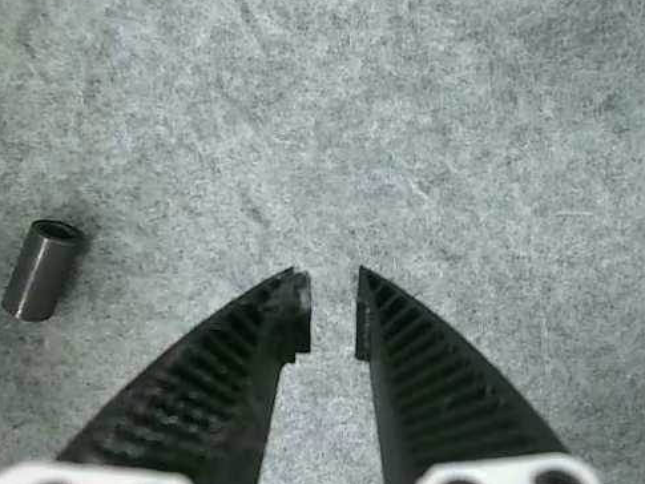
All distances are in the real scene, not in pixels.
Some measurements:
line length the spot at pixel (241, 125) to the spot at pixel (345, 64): 4.3 cm.
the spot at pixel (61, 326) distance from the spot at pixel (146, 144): 8.1 cm.
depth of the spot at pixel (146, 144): 22.0 cm.
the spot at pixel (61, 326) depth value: 24.3 cm.
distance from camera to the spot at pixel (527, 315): 21.8 cm.
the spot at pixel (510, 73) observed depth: 19.8 cm.
